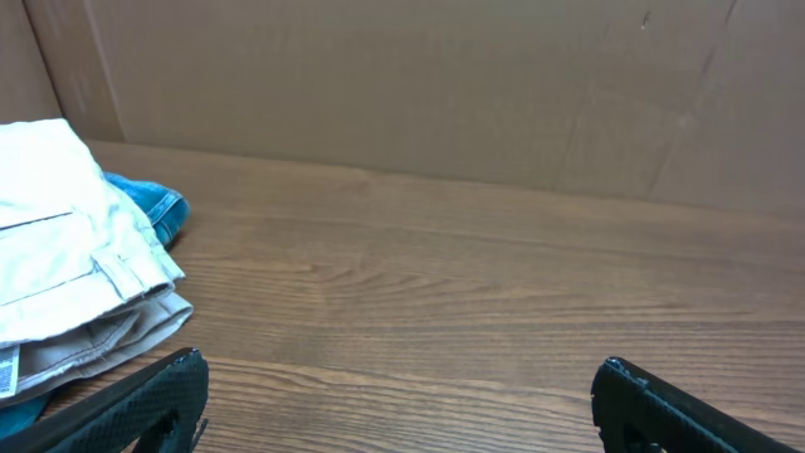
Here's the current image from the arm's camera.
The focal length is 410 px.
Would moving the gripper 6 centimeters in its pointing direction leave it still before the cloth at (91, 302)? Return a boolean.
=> true
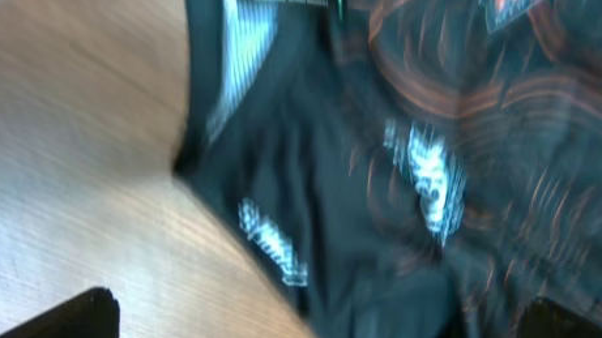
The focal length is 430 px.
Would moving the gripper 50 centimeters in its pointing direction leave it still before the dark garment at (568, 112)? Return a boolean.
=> false
